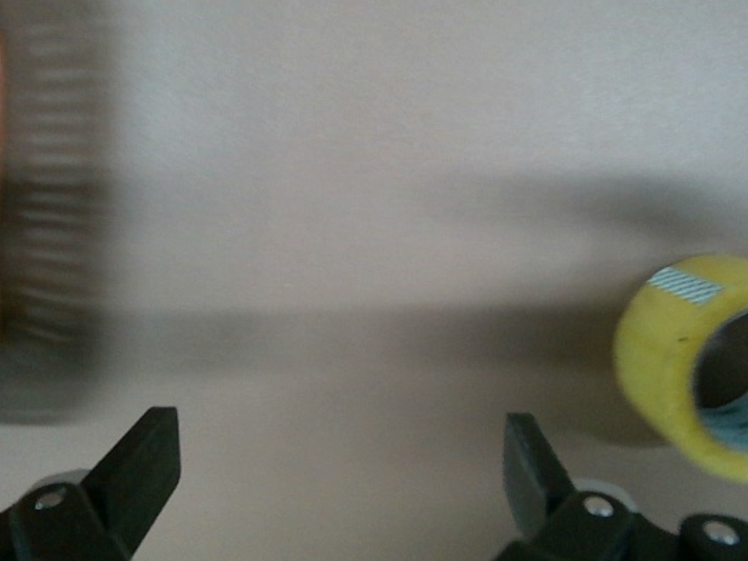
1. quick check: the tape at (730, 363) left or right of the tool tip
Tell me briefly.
From what I can see, right.
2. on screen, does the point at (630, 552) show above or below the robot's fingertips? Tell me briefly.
The point at (630, 552) appears below the robot's fingertips in the camera image.
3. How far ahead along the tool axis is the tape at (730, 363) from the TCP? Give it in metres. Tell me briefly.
0.153 m ahead.
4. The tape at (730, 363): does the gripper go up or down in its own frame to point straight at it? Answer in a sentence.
Go down.
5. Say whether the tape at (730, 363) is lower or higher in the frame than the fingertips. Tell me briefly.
In the frame, the tape at (730, 363) appears higher than the fingertips.
